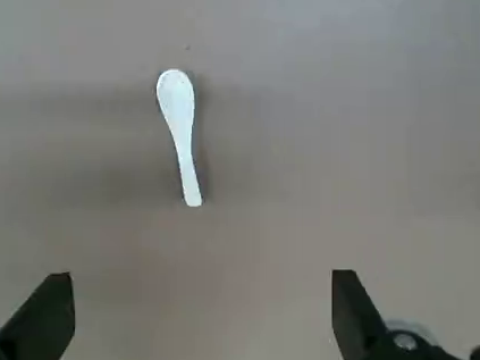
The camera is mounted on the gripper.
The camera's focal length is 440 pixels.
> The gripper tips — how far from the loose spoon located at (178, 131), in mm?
295 millimeters
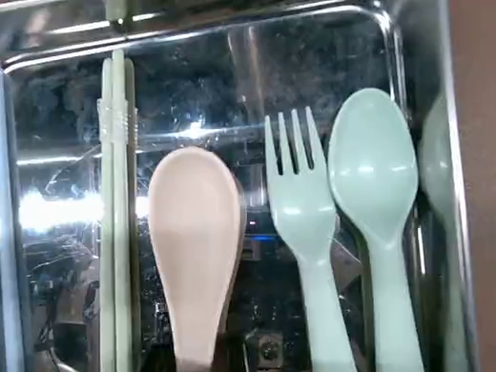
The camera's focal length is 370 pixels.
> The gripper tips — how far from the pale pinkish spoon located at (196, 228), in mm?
57 millimeters
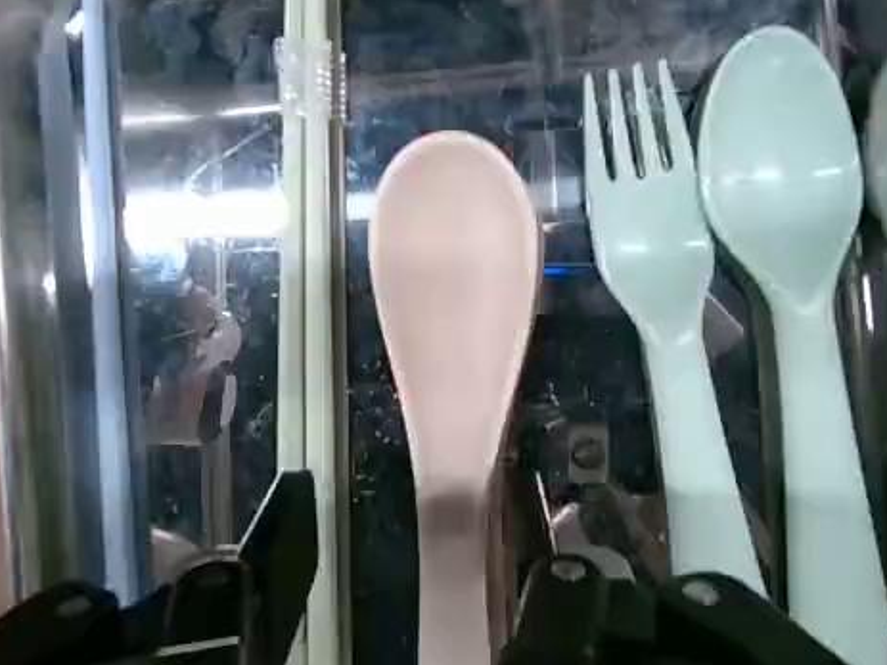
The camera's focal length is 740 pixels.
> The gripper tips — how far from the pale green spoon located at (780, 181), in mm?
101 millimeters
